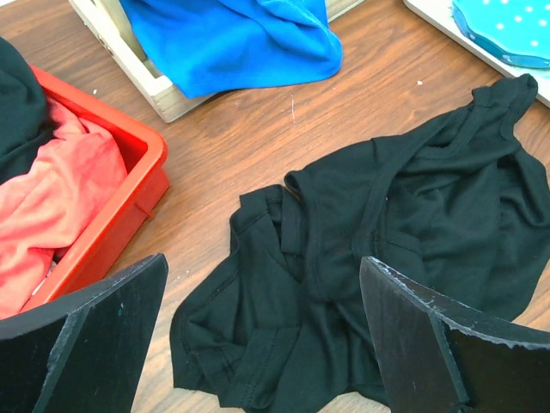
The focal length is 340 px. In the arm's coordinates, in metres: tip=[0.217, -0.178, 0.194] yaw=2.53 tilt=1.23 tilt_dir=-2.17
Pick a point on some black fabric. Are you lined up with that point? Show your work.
Black fabric: pixel (26, 126)
Going straight down, the gripper lands at: (275, 306)
Gap right in the image ≈ -0.219 m
Gap up in the image ≈ 0.145 m
Image right, in the arm's axes = (cos(yaw), sin(yaw)) = (cos(2.53), sin(2.53)) = (-0.819, 0.574)
Image up, in the arm's axes = (-sin(yaw), cos(yaw)) = (-0.574, -0.819)
Move = gap right × image right + gap up × image up = -0.219 × (-0.819, 0.574) + 0.145 × (-0.574, -0.819) = (0.096, -0.244) m
New position = tip + move = (0.217, -0.178) + (0.096, -0.244) = (0.313, -0.422) m
Distance to move = √(0.096² + (-0.244)²) = 0.262 m
Lined up (within 0.02 m)? 0.262 ≥ 0.02, so no
